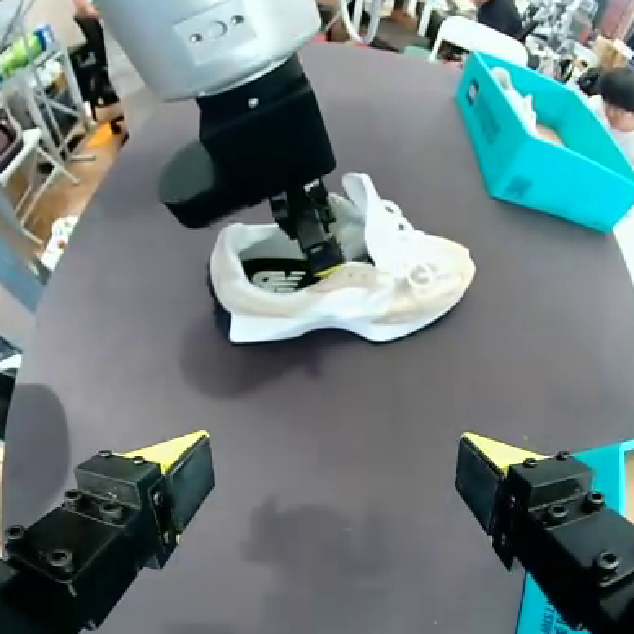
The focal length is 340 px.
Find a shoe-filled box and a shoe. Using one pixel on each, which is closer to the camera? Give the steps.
Shoe-filled box: pixel (561, 165), depth ≈ 41.2 cm
Shoe: pixel (416, 272), depth ≈ 32.8 cm
Comparison: 32.8 < 41.2
Closer to the camera: shoe
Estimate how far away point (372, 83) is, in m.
0.634
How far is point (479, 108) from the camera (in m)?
0.526
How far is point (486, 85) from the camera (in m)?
0.491
